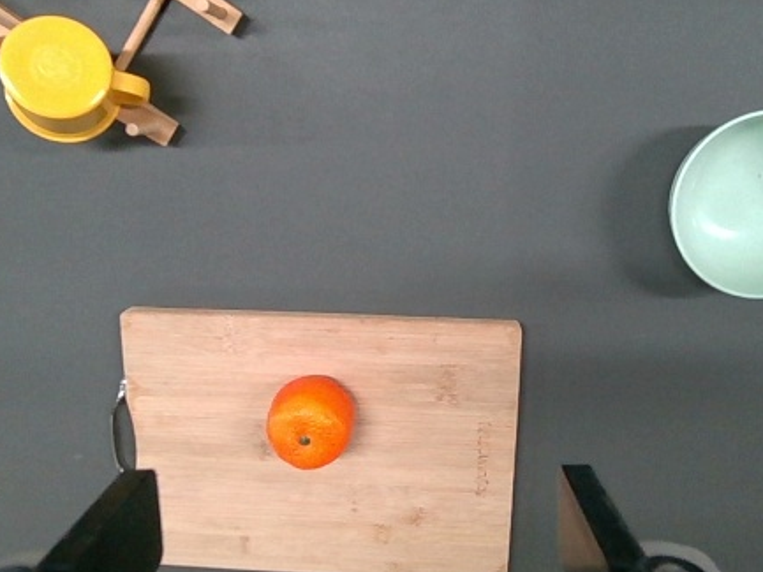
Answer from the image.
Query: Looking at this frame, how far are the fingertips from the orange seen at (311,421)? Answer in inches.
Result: ~14.3 in
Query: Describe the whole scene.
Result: A dark grey surface is seen from above, with a light wooden cutting board holding a single orange fruit. A yellow mug hangs on a wooden rack at the top left, and a pale green bowl is partly visible at the right edge. Black gripper fingers show at the bottom corners.
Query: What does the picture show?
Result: An orange fruit sits on a wooden cutting board on a dark grey surface, with a yellow mug on a wooden rack and a pale green bowl nearby.
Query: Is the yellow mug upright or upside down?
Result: Upside down
